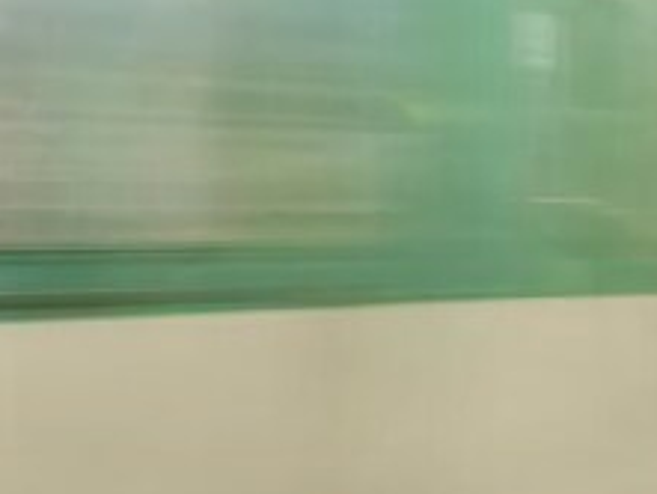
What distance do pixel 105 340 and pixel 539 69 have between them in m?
0.88

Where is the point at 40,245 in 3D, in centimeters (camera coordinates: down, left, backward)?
(0, 38, -257)

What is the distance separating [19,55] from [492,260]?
848 mm

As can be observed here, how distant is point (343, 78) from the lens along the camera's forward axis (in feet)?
9.34

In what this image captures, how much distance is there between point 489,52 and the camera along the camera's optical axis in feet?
9.83

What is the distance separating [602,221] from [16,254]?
1046 millimetres

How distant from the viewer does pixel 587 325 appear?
3140 millimetres

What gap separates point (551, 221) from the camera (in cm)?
308

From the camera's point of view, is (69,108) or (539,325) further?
(539,325)

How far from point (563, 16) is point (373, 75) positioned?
1.32 feet

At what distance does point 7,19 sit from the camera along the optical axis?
2.54 metres

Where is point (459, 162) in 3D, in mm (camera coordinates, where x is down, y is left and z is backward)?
(-132, -203, -2965)

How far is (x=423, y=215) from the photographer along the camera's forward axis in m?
2.93

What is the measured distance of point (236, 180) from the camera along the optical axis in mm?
2740

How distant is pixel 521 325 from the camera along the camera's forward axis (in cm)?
306

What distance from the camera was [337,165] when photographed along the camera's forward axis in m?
2.84

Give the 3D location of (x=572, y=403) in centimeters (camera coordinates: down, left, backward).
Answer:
(26, -40, -313)

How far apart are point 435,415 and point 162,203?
0.59 metres

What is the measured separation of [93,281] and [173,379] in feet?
0.60

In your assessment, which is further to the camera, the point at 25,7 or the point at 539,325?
the point at 539,325
